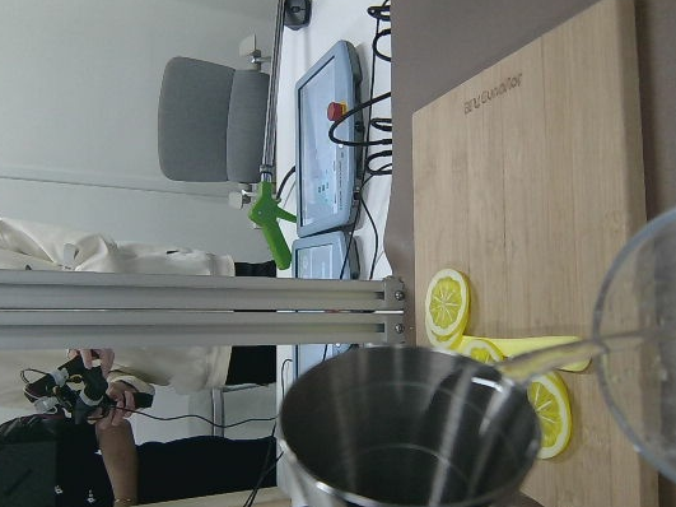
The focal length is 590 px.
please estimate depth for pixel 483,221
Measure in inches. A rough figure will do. Around 19 inches.
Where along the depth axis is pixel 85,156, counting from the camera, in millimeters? Around 2393 millimeters.
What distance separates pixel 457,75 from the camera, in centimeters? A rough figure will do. Around 54 centimeters.
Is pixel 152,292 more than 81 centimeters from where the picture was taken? No.
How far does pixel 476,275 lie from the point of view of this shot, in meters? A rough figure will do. Around 0.47 meters.
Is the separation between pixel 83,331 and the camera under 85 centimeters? Yes.
